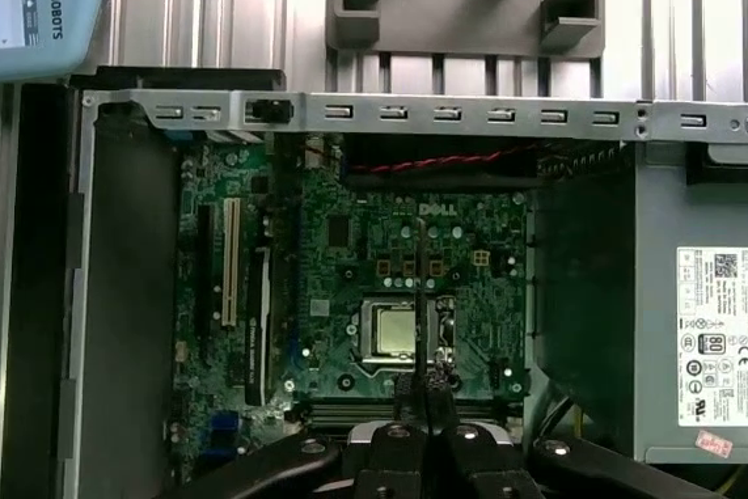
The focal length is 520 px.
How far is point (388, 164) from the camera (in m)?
0.225
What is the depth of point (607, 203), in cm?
25.6
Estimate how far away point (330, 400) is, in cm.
35.9
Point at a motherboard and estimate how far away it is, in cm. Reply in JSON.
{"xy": [303, 269], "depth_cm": 36.4}
